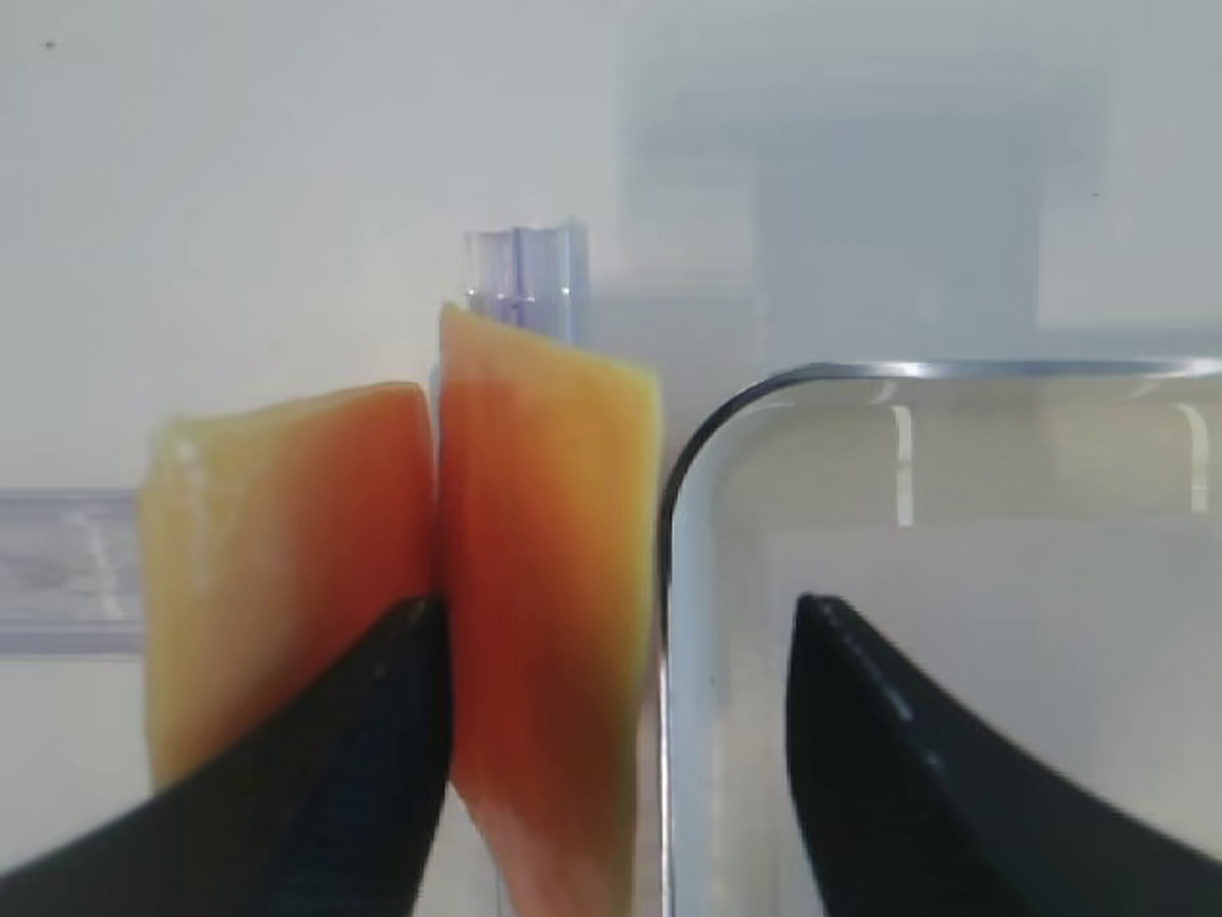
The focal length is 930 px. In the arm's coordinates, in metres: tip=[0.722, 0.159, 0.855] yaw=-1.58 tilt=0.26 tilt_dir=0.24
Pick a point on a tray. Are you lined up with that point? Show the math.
Tray: at (1012, 514)
Where the gripper would land: (621, 633)
Error right in the picture ≈ 0.072 m
Error up in the picture ≈ 0.002 m
Picture right, in the arm's axes = (cos(yaw), sin(yaw)) = (cos(-1.58), sin(-1.58)) = (-0.009, -1.000)
Picture up, in the arm's axes = (-sin(yaw), cos(yaw)) = (1.000, -0.009)
Move = error right × picture right + error up × picture up = 0.072 × (-0.009, -1.000) + 0.002 × (1.000, -0.009) = (0.001, -0.072) m
Target = tip + move = (0.722, 0.159) + (0.001, -0.072) = (0.723, 0.087) m
Distance to move = √(0.001² + (-0.072)²) = 0.072 m
Lined up (within 0.02 m)? 0.072 ≥ 0.02, so no
